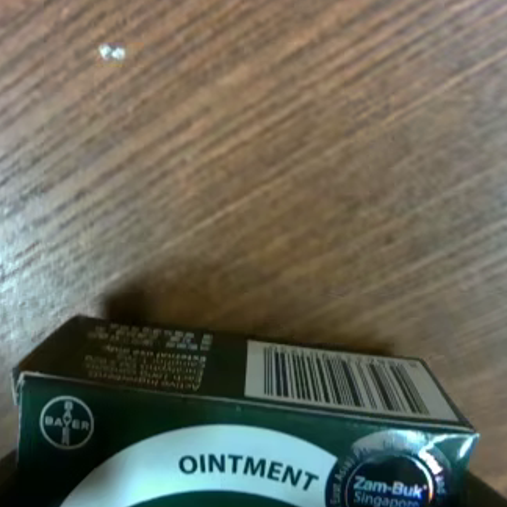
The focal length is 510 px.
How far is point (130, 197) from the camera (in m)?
0.09
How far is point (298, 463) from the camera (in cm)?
6.9
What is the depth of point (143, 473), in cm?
7.0
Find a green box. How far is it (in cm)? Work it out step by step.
Pixel: (215, 443)
Edges: (19, 436), (476, 436)
Size in pixels = 476 − 19 = 457 px
Actual size ≈ 6.3 cm
Depth = focal length × actual size ÷ size in pixels = 510 × 6.3 ÷ 457 = 7.0 cm
